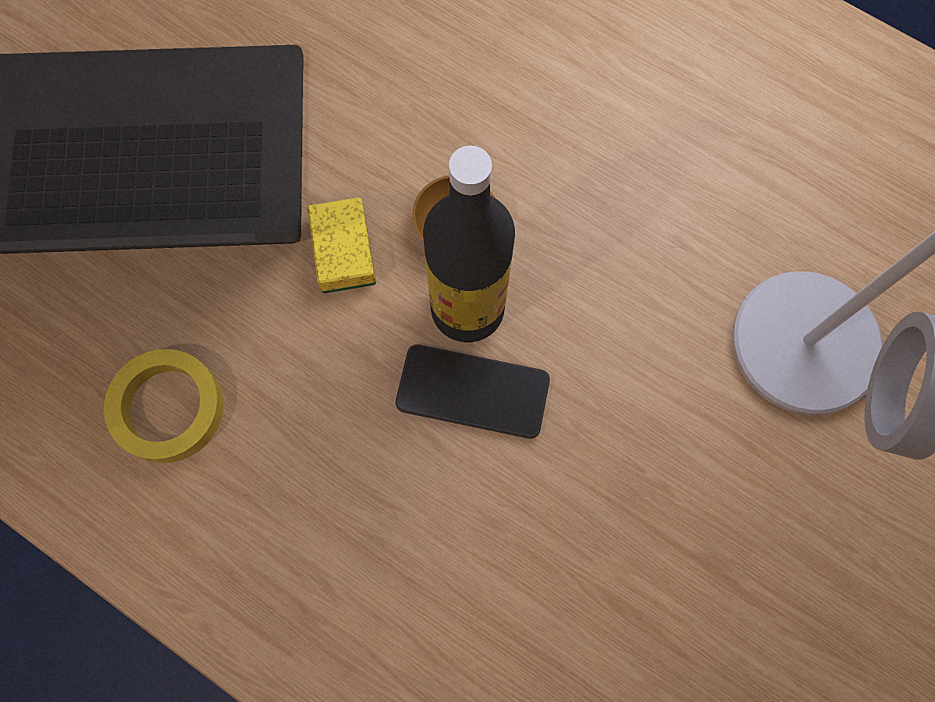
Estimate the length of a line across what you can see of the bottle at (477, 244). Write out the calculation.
True size ≈ 7.3 cm
Endpoints: (424, 244), (513, 244)
Apparent size = 513 − 424 = 89 px
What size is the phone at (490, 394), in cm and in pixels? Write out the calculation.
True size ≈ 14.5 cm
Endpoints: (401, 376), (544, 406)
Apparent size = √((544 − 401)² + (406 − 376)²) = 146 px
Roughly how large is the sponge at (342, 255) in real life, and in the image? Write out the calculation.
True size ≈ 9.2 cm
Endpoints: (333, 201), (348, 289)
Apparent size = √((348 − 333)² + (289 − 201)²) = 89 px
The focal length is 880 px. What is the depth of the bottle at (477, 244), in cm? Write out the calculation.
Distance = focal length × true size / apparent size = 880 × 7.3 / 89 = 72.2 cm
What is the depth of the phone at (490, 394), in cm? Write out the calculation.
Distance = focal length × true size / apparent size = 880 × 14.5 / 146 = 87.4 cm
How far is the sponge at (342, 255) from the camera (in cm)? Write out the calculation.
Distance = focal length × true size / apparent size = 880 × 9.2 / 89 = 91.0 cm
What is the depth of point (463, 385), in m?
0.87
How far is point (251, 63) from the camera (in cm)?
97.0
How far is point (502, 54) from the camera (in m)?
0.99
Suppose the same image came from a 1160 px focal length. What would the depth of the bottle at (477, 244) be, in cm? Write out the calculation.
Distance = focal length × true size / apparent size = 1160 × 7.3 / 89 = 95.1 cm
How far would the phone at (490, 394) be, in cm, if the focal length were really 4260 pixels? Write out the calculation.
Distance = focal length × true size / apparent size = 4260 × 14.5 / 146 = 423.1 cm
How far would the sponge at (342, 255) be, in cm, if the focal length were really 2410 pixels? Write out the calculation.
Distance = focal length × true size / apparent size = 2410 × 9.2 / 89 = 249.1 cm
